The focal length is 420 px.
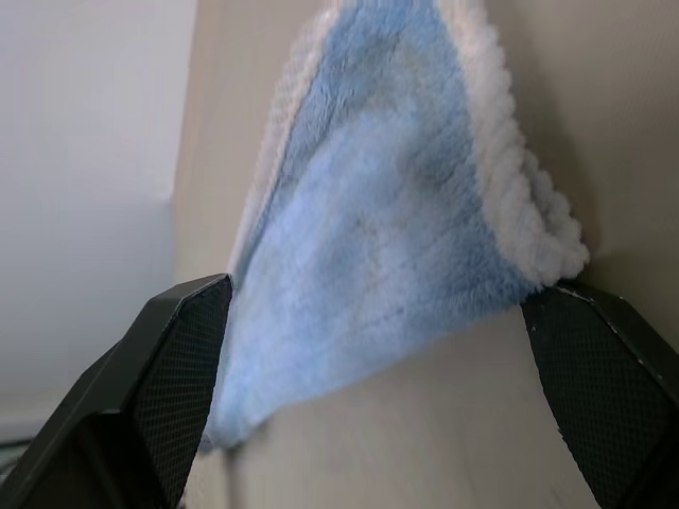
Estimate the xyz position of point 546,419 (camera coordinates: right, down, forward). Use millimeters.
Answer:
(43, 34, 84)

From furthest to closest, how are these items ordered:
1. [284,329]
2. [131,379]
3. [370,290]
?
[284,329] > [370,290] > [131,379]

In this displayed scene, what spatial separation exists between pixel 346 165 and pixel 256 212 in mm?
50

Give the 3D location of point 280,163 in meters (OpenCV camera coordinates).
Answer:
(-0.018, -0.030, 0.139)

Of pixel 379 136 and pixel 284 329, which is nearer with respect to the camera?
pixel 379 136

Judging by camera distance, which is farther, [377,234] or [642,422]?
[377,234]

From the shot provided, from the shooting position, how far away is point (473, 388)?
0.095 meters

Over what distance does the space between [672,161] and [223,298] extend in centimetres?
8.9

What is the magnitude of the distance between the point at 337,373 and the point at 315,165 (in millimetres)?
68

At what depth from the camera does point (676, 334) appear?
69 millimetres

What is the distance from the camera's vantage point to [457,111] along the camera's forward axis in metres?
0.083

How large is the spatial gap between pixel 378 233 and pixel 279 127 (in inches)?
2.12

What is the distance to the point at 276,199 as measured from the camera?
14.6cm

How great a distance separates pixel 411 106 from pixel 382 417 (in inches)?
3.56

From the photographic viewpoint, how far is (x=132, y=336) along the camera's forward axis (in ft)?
0.217

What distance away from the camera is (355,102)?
11.4 centimetres

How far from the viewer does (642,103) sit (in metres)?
0.068

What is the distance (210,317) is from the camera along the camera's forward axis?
0.087m

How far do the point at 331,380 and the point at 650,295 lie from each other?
9.7 cm

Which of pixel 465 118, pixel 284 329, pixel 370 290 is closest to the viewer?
pixel 465 118

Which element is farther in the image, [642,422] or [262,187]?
[262,187]

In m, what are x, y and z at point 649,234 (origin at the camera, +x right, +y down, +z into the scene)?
(0.054, -0.003, 0.070)

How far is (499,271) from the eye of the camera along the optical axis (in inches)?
3.15
